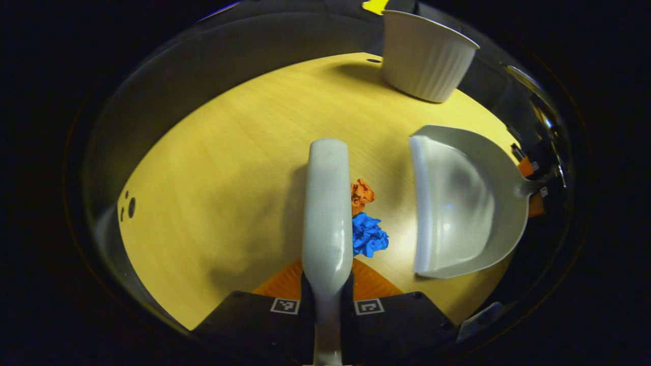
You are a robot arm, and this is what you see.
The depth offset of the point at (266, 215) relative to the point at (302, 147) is -33 millimetres.
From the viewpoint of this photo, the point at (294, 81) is 272 millimetres away.
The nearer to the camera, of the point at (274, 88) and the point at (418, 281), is the point at (418, 281).
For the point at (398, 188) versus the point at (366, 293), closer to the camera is the point at (366, 293).
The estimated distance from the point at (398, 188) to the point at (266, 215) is 151 millimetres.
